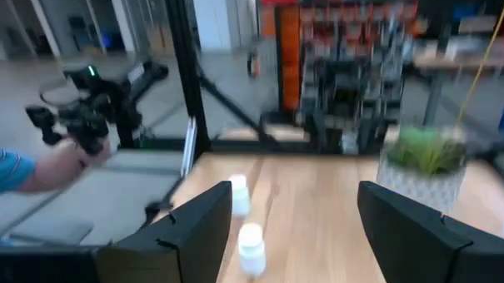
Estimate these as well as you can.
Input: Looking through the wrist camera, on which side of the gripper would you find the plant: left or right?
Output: right
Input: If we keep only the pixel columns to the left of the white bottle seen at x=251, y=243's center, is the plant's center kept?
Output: no
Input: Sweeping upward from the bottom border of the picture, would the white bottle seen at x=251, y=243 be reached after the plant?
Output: no
